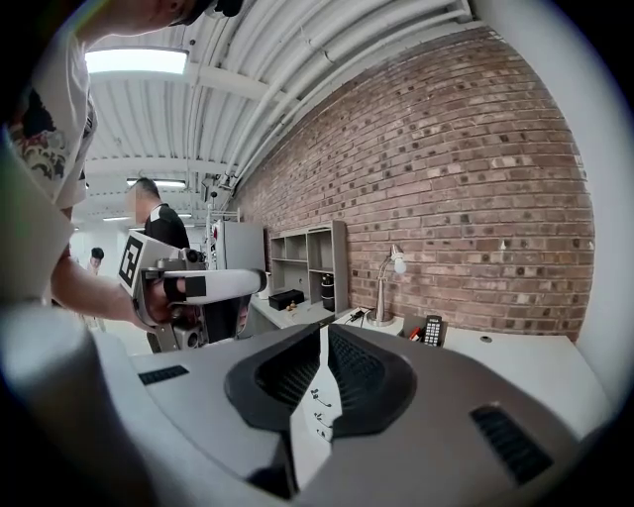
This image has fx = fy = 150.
Determine whether point (365, 288) or point (379, 346) is closer to the camera.
Answer: Point (379, 346)
How far away does point (335, 262) sit from the point where this was shot?
Answer: 93.1 centimetres
Compared with point (285, 336), is point (364, 306) closer to the camera?
Answer: No
Let me check the distance from point (379, 346) to point (335, 262).
Answer: 86.2 centimetres
Which one's nearer, point (374, 222) or point (228, 172)?
Answer: Point (374, 222)
Estimate the real-world distance between point (285, 336) and point (374, 222).
Answer: 88.1 centimetres
